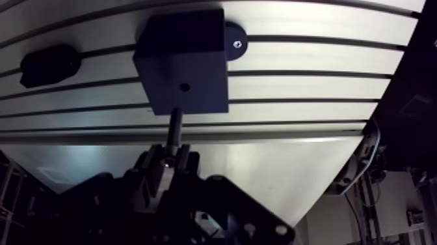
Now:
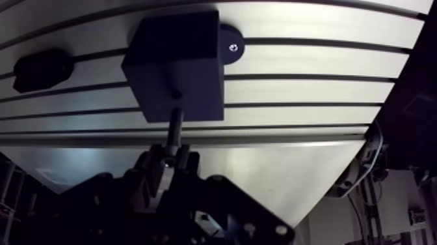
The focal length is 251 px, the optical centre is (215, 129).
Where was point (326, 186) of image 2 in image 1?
[325, 184]
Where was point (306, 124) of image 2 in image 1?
[306, 120]
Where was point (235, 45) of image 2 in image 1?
[238, 42]
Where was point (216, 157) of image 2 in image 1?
[217, 153]
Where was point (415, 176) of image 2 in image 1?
[413, 178]
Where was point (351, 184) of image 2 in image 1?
[350, 180]
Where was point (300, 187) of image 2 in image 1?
[300, 185]
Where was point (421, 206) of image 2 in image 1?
[419, 207]
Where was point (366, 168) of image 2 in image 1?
[364, 164]
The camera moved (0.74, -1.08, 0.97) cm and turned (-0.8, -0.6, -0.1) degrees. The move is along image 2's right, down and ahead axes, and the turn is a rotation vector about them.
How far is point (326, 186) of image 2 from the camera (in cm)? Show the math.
In image 1: (325, 184)
Lens distortion: too large to triangulate
Depth ~ 51.3 cm
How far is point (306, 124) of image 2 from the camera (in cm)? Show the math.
In image 1: (306, 120)
Lens distortion: too large to triangulate
Depth ~ 35.3 cm
